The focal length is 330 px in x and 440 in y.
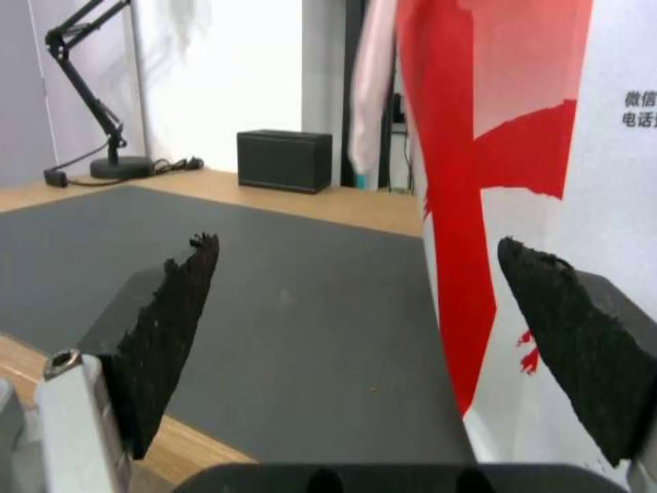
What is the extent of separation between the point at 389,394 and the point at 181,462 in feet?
0.499

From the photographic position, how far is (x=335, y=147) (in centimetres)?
107.6

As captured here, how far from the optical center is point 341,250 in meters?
0.493

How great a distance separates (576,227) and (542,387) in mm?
62

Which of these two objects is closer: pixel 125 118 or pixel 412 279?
pixel 412 279

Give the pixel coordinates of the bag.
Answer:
(602,205)

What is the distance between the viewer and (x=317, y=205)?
0.689m

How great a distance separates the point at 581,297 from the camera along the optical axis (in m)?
0.087

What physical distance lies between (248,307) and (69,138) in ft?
3.740

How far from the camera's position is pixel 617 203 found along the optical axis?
14.9 centimetres

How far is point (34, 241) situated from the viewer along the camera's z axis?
1.603 feet

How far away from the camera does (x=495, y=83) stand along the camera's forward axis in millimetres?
172

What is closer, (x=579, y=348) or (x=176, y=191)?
(x=579, y=348)

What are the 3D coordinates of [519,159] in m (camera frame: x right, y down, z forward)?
(0.097, -0.034, 0.170)

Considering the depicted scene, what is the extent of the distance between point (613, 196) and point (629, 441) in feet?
0.350

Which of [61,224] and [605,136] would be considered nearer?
[605,136]

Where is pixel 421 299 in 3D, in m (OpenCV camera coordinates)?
(0.104, 0.044, 0.380)

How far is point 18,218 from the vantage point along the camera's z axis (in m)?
0.561
